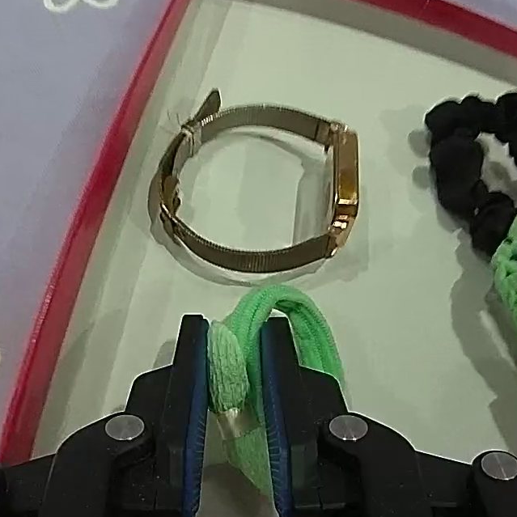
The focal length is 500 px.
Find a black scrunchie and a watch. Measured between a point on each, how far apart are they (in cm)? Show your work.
Black scrunchie: pixel (455, 124), depth: about 17.0 cm
Watch: pixel (208, 124), depth: about 16.1 cm
Gap in the image plane: about 9.0 cm
Depth gap = 17.0 - 16.1 = 0.9 cm
Total distance = sqrt(gap in the image plane^2 + depth gap^2) = sqrt(9.0^2 + 0.9^2) = 9.0 cm
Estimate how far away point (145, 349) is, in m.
0.13
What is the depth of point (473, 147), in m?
0.17
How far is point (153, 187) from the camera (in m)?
0.15
